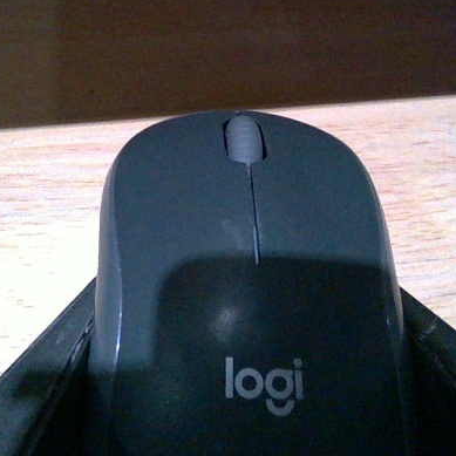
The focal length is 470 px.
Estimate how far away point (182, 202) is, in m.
0.08
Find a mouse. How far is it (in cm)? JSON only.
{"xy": [250, 335], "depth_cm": 7.2}
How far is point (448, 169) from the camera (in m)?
0.13
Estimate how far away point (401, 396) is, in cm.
7.1
